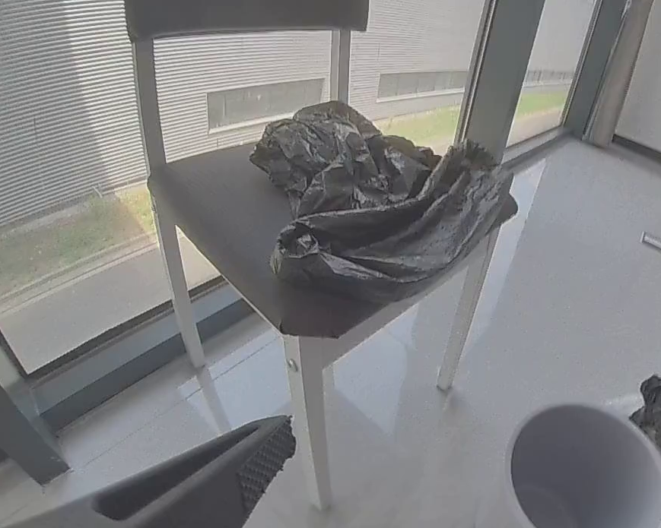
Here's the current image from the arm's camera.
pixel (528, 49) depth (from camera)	106 cm
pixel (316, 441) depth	44 cm
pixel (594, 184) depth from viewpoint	163 cm
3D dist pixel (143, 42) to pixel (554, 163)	199 cm
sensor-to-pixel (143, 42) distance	45 cm
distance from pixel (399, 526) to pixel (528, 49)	134 cm
